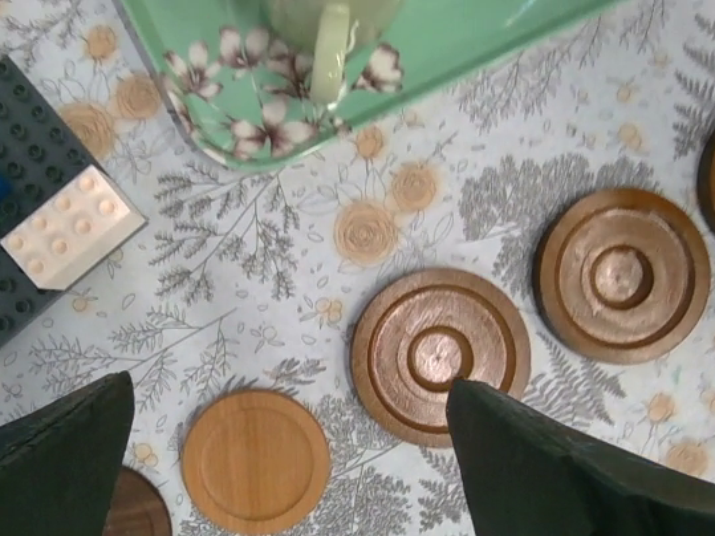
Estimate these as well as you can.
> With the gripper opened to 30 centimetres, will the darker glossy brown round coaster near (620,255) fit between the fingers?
Yes.
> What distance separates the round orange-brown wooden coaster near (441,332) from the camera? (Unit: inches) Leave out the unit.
13.7
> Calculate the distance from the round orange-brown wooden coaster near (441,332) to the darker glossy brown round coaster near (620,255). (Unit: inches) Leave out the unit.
4.9
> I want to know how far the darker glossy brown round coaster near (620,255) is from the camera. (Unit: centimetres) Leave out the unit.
35.3
